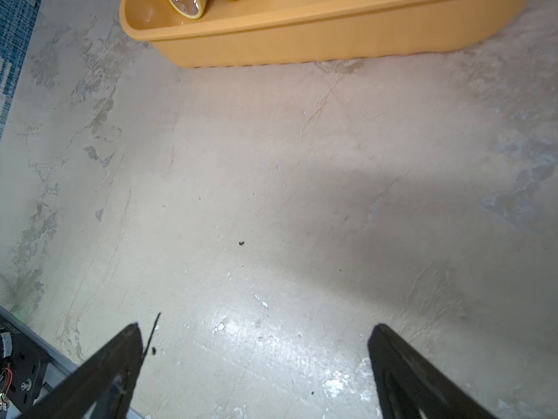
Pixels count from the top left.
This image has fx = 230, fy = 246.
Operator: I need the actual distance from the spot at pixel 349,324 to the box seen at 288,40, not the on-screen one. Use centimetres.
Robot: Roughly 22 cm.
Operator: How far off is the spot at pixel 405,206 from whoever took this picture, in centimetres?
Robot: 19 cm or so.
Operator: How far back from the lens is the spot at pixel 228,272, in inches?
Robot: It's about 9 in away.
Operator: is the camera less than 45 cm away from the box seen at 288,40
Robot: Yes.
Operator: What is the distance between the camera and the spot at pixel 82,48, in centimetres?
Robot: Roughly 38 cm.
